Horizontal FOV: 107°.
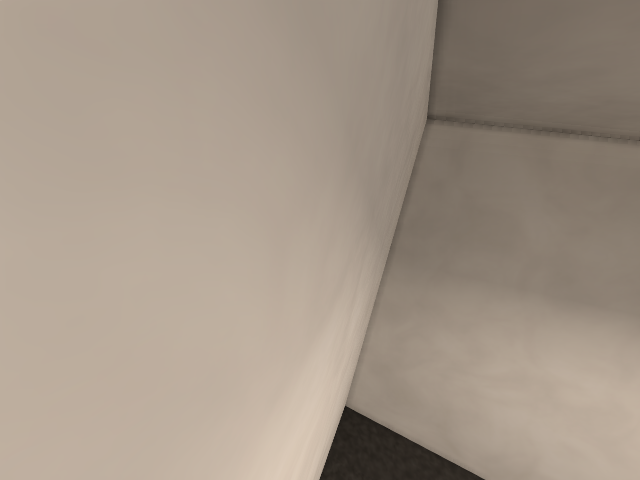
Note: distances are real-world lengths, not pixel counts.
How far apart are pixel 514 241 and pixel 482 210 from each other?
0.265 m

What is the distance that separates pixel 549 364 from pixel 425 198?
131.9 cm

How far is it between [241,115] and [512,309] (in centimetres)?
199.2

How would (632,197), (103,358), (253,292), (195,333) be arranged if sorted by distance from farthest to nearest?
(632,197) > (253,292) > (195,333) > (103,358)

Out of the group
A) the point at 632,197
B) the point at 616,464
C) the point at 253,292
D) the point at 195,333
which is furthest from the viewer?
the point at 616,464

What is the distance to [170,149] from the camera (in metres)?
0.083

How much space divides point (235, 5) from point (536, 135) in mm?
1831

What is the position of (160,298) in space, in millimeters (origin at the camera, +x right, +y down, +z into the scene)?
(-64, 24, 96)

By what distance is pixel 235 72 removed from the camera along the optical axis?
9.9 centimetres

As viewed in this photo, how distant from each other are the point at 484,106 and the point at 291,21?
1.413m

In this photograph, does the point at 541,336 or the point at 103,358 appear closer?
the point at 103,358

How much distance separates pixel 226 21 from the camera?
0.089 meters

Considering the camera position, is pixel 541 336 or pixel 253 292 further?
pixel 541 336

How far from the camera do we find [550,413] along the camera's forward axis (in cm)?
157.7

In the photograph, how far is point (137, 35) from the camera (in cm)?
6.6

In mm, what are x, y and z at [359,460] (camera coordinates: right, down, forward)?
(298, 1666, 1800)

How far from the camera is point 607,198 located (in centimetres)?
127.7

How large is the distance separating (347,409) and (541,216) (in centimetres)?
213.0

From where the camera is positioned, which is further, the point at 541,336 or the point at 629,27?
the point at 541,336

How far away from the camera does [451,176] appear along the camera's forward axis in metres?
1.530

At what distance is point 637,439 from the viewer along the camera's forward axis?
1428mm

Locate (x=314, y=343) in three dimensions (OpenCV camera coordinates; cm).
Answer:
(-0.9, 16.0, 36.9)

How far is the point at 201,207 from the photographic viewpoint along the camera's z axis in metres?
0.102
